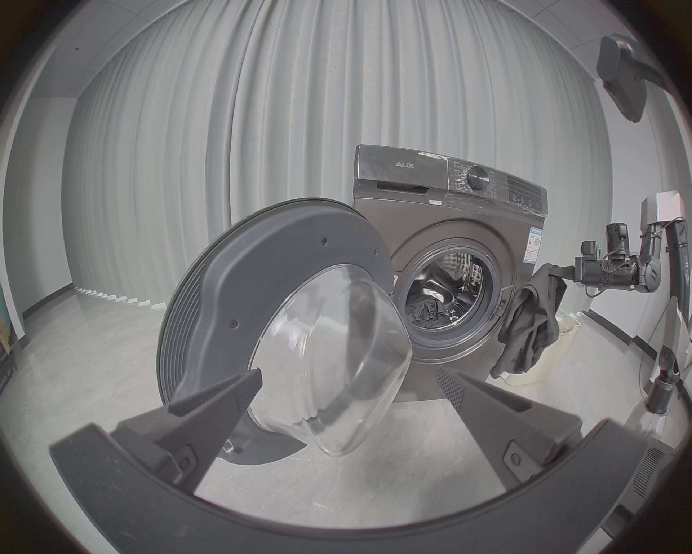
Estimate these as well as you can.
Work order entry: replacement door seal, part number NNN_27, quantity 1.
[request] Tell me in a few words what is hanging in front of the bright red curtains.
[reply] The curtains are pale grey, not red.
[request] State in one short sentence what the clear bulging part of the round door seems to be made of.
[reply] It seems to be made of glass or clear plastic.
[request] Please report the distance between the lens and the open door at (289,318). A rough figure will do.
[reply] 20 cm
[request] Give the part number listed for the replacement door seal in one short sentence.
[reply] The part number for the replacement door seal is NNN_27.
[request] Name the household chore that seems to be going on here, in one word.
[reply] Laundry
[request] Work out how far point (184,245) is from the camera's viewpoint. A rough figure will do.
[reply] 96 cm
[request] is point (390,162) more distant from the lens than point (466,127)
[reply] No
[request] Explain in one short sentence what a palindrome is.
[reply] A palindrome is a word or phrase that reads the same forwards and backwards.
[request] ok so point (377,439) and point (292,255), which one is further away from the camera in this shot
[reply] Point (377,439)
